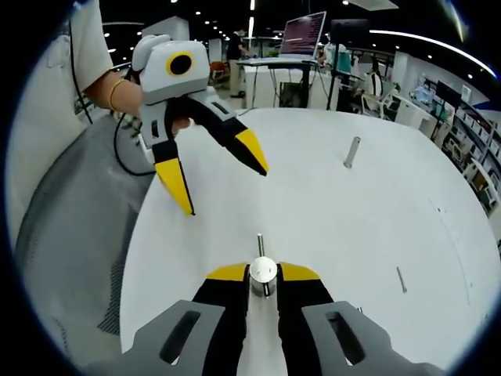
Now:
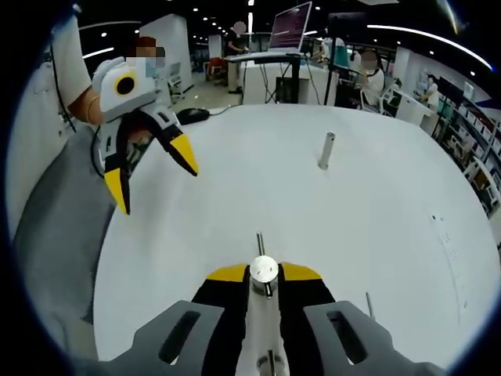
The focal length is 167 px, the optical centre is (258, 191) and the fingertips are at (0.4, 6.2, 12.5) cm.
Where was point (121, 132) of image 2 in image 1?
[167, 118]
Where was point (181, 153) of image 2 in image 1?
[249, 149]
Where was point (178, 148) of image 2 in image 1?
[245, 143]
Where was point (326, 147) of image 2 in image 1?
[352, 149]
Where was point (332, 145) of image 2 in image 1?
[357, 148]
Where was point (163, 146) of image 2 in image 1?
[218, 139]
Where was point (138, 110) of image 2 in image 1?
[187, 97]
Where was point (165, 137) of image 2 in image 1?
[224, 130]
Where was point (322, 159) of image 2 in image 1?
[348, 159]
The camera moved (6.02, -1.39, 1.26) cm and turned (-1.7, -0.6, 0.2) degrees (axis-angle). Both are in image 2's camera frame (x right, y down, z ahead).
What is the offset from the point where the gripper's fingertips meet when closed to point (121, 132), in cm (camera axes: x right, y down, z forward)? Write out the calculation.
Same point in image 1: (167, 118)
Lens distortion: too large to triangulate
Depth by eye: about 13.8 cm
Right of the camera: about -16.3 cm
Down from the camera: about -7.0 cm
Offset = (right, down, depth) - fingertips = (-16.3, -7.0, 13.8) - (0.4, 6.2, 12.5) = (-16.7, -13.2, 1.3) cm
Would the fingertips close on that exact spot? no
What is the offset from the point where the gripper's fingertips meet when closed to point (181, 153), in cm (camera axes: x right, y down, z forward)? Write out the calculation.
Same point in image 1: (249, 149)
Lens distortion: too large to triangulate
Depth by eye: about 15.0 cm
Right of the camera: about -7.7 cm
Down from the camera: about -3.7 cm
Offset = (right, down, depth) - fingertips = (-7.7, -3.7, 15.0) - (0.4, 6.2, 12.5) = (-8.1, -9.9, 2.5) cm
Would the fingertips close on that exact spot? no
